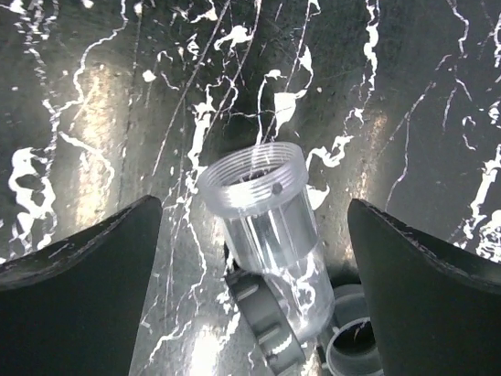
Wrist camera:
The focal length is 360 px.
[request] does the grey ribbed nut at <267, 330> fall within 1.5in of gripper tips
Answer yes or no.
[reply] No.
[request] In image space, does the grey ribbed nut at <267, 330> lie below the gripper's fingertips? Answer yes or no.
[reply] Yes.
